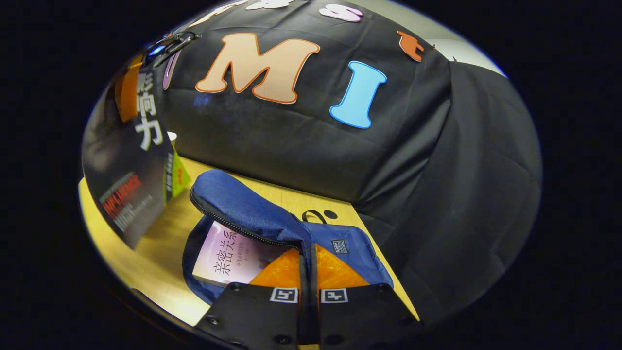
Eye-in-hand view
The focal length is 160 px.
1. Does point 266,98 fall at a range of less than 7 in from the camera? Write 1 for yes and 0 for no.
0
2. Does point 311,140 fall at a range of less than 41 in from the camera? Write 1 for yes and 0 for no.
1
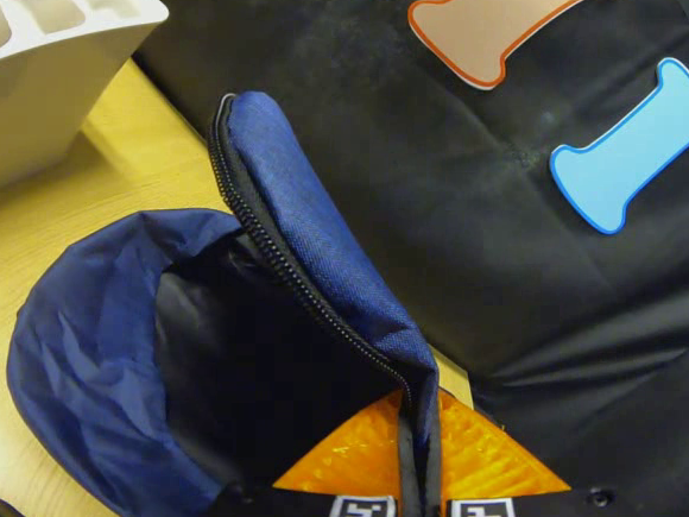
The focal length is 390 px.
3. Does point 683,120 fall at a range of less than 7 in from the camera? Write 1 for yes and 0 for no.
0
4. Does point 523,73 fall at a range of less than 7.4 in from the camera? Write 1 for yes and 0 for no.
0
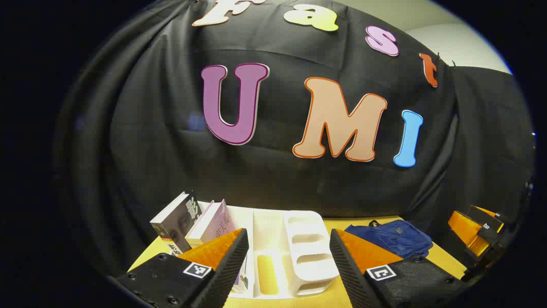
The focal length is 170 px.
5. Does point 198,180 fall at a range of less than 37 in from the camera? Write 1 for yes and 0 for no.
1
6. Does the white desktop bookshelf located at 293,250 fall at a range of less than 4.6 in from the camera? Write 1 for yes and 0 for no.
0
